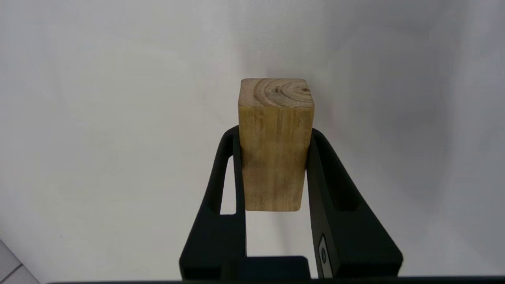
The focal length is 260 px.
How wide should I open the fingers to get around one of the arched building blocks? 2.9 centimetres.
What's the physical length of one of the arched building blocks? 6.4 centimetres.
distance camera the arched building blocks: 10.8 centimetres.
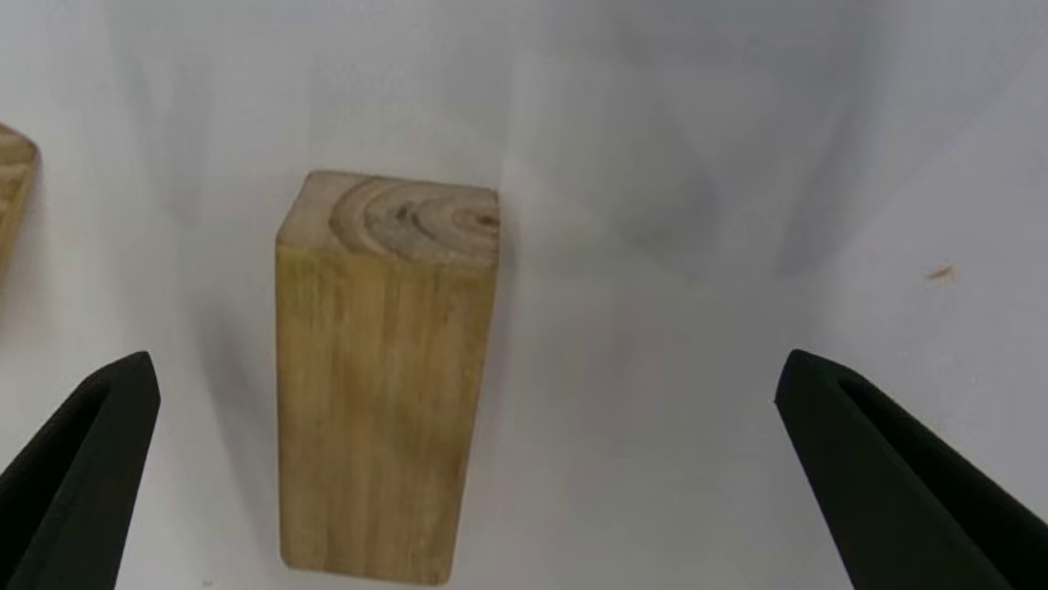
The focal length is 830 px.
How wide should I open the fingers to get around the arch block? 2.9 centimetres.
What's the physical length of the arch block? 6.4 centimetres.
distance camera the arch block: 11.5 centimetres.
